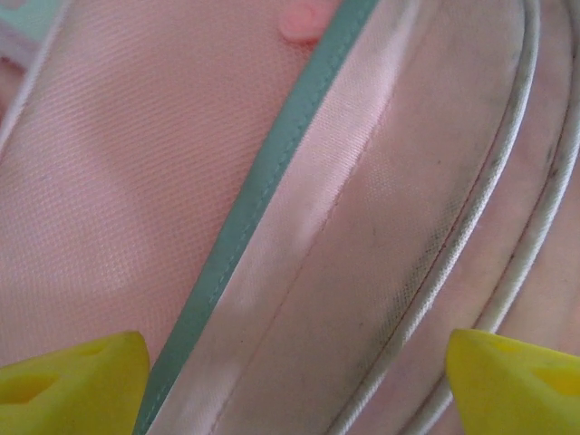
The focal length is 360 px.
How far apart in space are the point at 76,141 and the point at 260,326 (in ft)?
0.28

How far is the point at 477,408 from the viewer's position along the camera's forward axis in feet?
0.26

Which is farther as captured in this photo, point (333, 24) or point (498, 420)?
point (333, 24)

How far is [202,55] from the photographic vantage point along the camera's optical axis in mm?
116

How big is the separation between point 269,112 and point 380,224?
1.97 inches

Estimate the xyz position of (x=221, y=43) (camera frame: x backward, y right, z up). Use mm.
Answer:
(-116, -23, 57)

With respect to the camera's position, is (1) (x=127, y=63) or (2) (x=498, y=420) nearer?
(2) (x=498, y=420)

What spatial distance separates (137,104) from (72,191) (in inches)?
1.41

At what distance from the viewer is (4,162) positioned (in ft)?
0.38

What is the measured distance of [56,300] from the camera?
11.6 cm

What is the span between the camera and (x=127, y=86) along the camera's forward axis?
4.61 inches

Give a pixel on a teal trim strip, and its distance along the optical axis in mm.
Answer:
(263, 180), 107 mm

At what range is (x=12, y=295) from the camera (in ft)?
0.38

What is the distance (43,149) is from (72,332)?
61mm

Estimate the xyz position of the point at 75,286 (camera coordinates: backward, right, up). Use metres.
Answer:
(-0.116, -0.070, -0.023)

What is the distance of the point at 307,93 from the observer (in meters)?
0.11

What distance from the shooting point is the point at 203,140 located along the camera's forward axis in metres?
0.12
